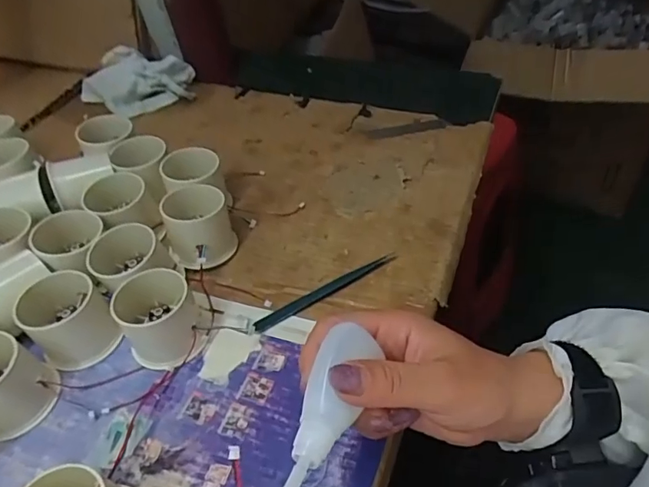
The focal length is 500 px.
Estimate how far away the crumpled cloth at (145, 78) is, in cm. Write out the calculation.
Opposite edges: (87, 77), (194, 98)
Real size across the view ≈ 13.2 cm
Apparent size = sqrt((194 - 87)^2 + (98 - 77)^2) = 109 px
Distance from the camera = focal length * real size / apparent size = 500 * 13.2 / 109 = 60.6 cm
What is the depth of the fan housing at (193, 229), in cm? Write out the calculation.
Opposite edges: (186, 185), (212, 268)
Real size across the view ≈ 7.3 cm
Apparent size = sqrt((212 - 186)^2 + (268 - 185)^2) = 87 px
Distance from the camera = focal length * real size / apparent size = 500 * 7.3 / 87 = 42.0 cm
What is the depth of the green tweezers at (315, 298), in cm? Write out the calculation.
Opposite edges: (253, 330), (394, 253)
Real size across the view ≈ 12.9 cm
Apparent size = sqrt((394 - 253)^2 + (330 - 253)^2) = 161 px
Distance from the camera = focal length * real size / apparent size = 500 * 12.9 / 161 = 40.1 cm
